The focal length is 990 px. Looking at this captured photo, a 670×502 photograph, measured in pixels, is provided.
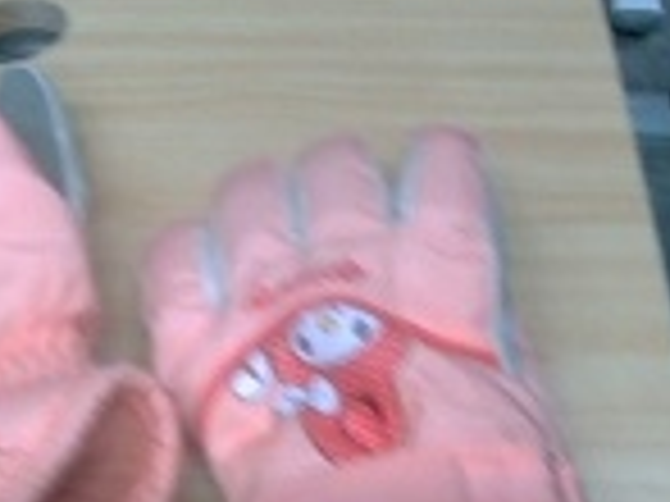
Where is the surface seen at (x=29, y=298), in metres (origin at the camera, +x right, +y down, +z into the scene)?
(-0.083, 0.013, 0.263)

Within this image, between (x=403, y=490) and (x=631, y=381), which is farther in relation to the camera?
(x=631, y=381)

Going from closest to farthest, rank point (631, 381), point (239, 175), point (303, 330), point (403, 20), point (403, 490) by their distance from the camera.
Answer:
1. point (403, 490)
2. point (303, 330)
3. point (631, 381)
4. point (239, 175)
5. point (403, 20)

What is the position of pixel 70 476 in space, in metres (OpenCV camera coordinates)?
(-0.065, 0.055, 0.237)

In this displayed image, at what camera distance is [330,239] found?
0.273m

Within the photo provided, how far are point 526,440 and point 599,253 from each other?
0.386 ft

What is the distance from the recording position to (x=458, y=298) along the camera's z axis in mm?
258

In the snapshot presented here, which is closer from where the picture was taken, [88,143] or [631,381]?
[631,381]

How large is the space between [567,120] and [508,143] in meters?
0.025

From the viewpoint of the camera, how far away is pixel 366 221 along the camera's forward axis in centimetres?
27.7

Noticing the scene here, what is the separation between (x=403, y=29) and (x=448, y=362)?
20.9cm

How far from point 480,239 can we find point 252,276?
6.2cm

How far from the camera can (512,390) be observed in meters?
0.244

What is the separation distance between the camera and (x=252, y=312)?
25.9cm

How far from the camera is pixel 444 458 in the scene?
0.220 m

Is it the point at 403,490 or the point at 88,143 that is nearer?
the point at 403,490

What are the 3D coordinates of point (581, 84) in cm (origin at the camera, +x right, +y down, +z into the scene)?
(9.3, -6.3, 38.6)

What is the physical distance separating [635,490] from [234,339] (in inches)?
4.52

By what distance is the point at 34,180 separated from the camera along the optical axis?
28.1 centimetres

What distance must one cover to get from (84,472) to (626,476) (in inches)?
5.69

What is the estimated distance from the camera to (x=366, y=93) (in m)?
0.384

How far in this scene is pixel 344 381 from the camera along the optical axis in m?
0.243

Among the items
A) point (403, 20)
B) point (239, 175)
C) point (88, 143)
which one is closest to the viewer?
point (239, 175)
